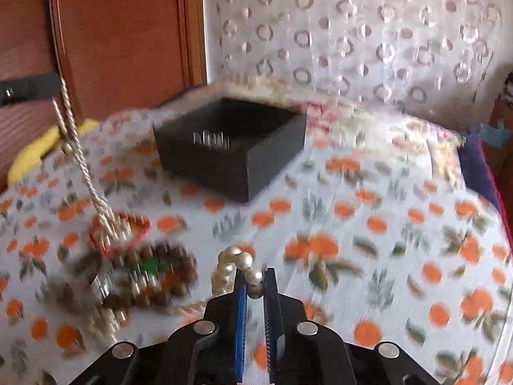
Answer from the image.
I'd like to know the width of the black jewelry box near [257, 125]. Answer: Roughly 153 millimeters.
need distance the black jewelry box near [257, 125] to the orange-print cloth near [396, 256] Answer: Roughly 231 millimeters.
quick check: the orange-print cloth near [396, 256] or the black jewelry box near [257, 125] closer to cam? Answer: The orange-print cloth.
